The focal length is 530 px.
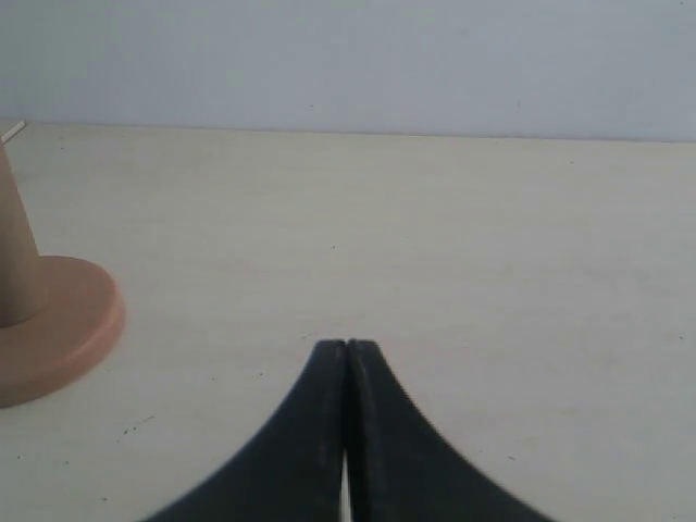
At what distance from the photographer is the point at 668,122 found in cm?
67.1

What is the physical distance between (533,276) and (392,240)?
0.394ft

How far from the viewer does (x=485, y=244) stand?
470mm

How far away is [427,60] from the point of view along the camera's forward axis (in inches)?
24.51

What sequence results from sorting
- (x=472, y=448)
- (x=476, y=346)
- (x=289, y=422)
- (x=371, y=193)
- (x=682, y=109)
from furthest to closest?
(x=682, y=109)
(x=371, y=193)
(x=476, y=346)
(x=472, y=448)
(x=289, y=422)

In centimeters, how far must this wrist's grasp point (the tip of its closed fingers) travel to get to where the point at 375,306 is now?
28.0

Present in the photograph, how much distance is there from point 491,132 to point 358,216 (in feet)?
0.876

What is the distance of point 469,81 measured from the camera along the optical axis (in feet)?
2.093

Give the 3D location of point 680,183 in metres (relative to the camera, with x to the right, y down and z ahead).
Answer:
(0.358, -0.058, 0.580)

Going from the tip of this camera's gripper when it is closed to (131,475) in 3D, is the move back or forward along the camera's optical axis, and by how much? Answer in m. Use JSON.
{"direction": "forward", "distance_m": 0.164}

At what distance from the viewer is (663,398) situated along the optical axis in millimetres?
332

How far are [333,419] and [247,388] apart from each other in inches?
10.37

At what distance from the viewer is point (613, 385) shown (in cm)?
34.0

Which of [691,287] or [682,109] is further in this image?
[682,109]

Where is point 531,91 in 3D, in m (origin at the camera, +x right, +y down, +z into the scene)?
(0.222, -0.175, 0.648)

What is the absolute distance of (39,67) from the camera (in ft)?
2.041

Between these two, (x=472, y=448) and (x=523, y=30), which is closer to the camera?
(x=472, y=448)

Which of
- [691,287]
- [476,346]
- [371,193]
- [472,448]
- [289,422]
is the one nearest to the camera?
[289,422]

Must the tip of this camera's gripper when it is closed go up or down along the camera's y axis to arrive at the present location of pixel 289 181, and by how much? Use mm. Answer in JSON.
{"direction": "up", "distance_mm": 91}

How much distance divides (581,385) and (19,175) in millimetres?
551

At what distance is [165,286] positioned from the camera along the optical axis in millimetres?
413

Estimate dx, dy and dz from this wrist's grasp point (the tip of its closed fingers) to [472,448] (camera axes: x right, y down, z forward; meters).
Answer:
(0.069, 0.086, 0.180)

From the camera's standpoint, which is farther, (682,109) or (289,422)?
(682,109)

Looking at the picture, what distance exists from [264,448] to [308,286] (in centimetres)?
34.2

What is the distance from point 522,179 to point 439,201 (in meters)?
0.110

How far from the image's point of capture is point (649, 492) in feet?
0.922

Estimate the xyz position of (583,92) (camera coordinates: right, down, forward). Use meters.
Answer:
(0.285, -0.173, 0.649)
